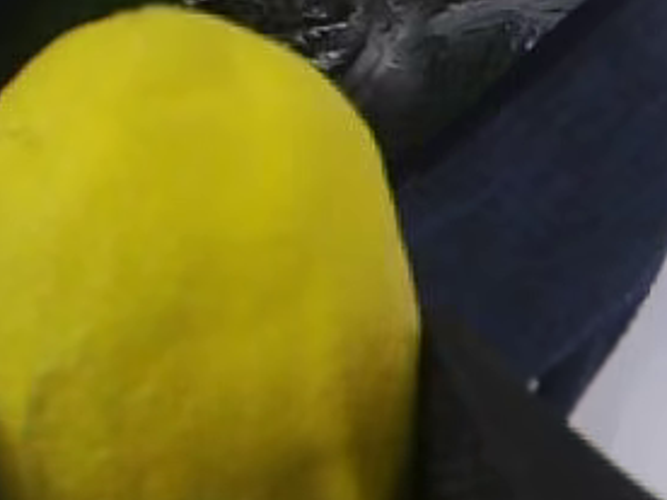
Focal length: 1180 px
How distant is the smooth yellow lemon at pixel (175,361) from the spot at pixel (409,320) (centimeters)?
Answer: 2.6
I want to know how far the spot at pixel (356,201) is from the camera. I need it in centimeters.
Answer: 11.0
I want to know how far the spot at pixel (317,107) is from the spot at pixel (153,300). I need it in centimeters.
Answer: 2.6
